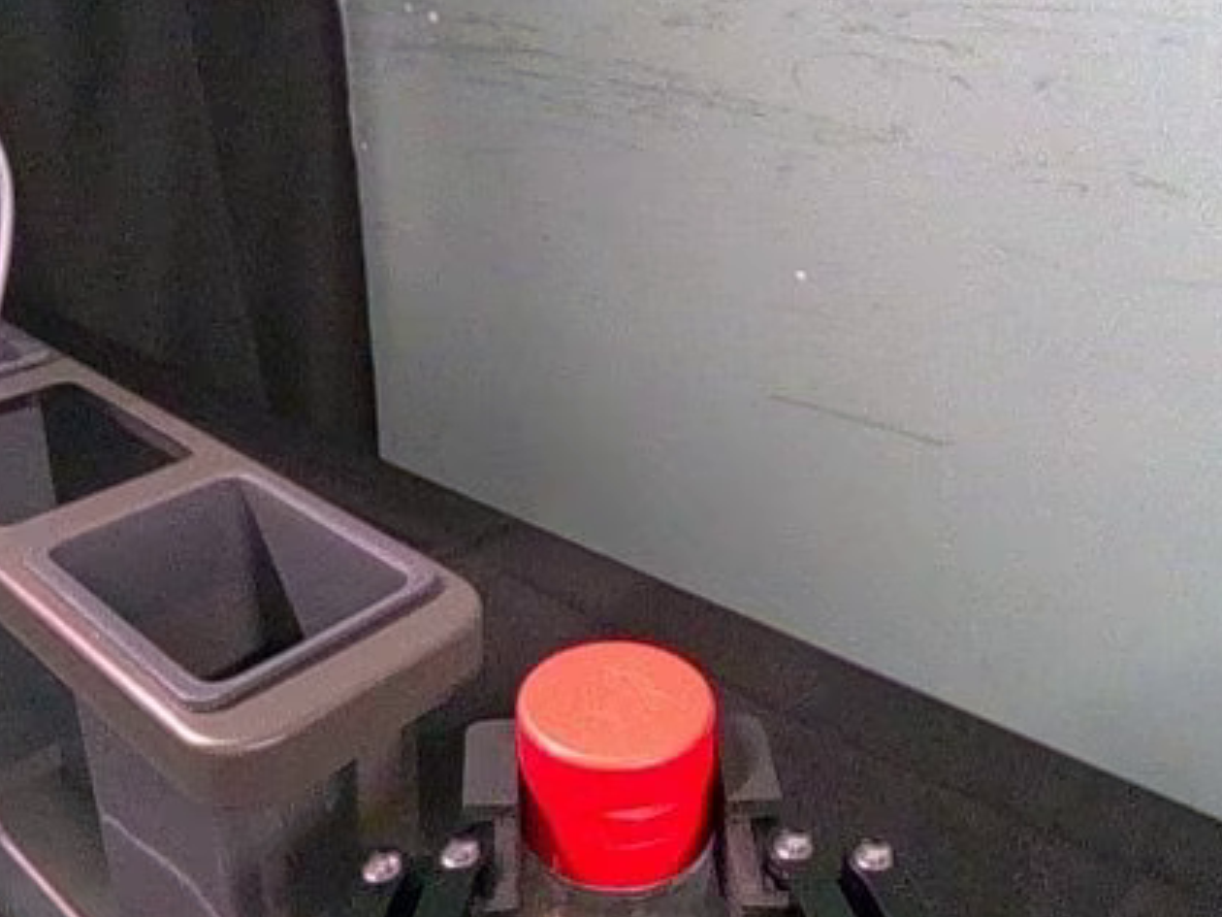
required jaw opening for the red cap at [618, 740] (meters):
0.024
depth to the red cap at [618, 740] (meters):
0.132
